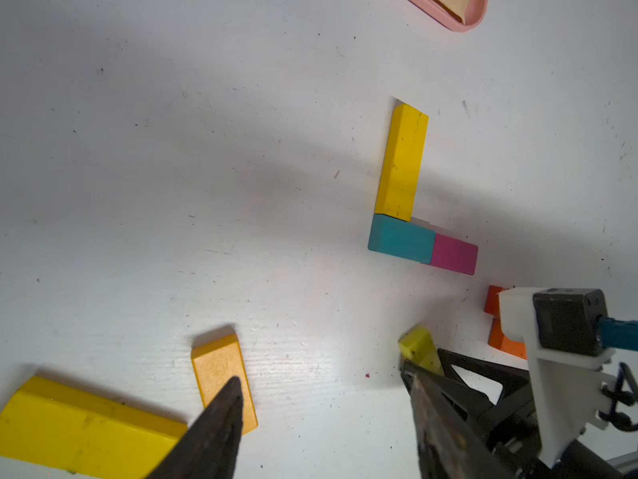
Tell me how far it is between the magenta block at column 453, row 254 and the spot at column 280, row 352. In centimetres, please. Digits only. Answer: 17.5
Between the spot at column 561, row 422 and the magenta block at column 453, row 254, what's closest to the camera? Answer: spot at column 561, row 422
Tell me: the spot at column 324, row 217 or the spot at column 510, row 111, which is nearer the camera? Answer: spot at column 324, row 217
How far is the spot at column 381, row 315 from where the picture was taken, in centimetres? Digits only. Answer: 23.7
